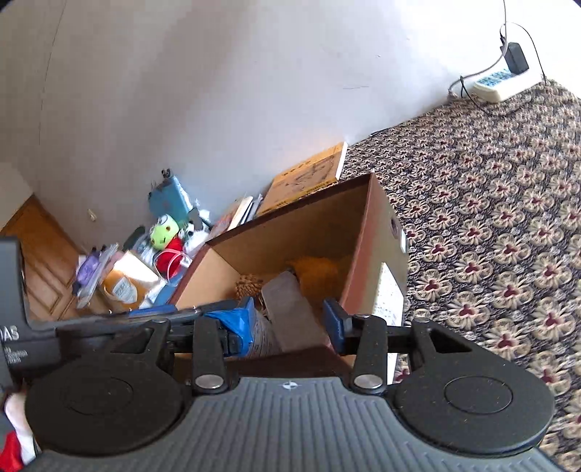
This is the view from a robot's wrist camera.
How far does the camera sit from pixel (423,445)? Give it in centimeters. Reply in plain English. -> Its depth is about 3.5 centimetres.
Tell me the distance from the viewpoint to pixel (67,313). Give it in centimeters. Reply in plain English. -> 167.1 centimetres or so.
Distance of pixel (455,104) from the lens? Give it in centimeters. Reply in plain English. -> Looks like 47.1 centimetres.
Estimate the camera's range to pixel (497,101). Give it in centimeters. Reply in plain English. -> 36.4 centimetres, roughly.
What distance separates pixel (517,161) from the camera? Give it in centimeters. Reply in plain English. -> 26.3 centimetres from the camera.
